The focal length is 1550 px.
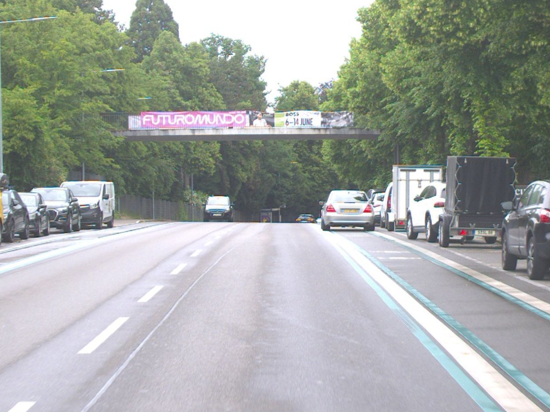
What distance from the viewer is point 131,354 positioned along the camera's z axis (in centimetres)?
1344

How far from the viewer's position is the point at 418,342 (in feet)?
48.8

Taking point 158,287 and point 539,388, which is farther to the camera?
point 158,287

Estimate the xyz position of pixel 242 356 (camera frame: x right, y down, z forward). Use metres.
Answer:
(-0.28, 1.30, 13.50)

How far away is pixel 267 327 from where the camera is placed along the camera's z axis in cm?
1599

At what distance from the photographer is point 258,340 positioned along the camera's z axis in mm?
14623

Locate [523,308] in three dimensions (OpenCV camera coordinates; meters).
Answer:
(2.96, 1.22, 18.45)

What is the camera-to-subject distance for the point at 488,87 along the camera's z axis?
169 feet

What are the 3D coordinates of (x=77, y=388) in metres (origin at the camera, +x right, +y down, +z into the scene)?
(-1.44, 1.33, 11.34)

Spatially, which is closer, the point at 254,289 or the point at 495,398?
the point at 495,398

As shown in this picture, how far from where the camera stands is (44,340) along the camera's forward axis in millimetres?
14904

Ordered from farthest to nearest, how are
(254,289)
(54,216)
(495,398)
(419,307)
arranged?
(54,216) → (254,289) → (419,307) → (495,398)

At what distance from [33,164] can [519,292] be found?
5684 cm

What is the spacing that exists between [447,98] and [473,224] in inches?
973

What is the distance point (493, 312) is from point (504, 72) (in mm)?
35372

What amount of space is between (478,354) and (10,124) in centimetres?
6454

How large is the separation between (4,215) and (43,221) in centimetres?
878

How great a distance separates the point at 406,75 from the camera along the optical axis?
66.8 metres

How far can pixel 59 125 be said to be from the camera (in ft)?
246

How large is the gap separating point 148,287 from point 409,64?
4613 cm

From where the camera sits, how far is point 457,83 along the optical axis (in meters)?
60.0

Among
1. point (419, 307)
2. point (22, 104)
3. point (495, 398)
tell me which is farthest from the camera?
point (22, 104)

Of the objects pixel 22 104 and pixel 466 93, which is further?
pixel 22 104
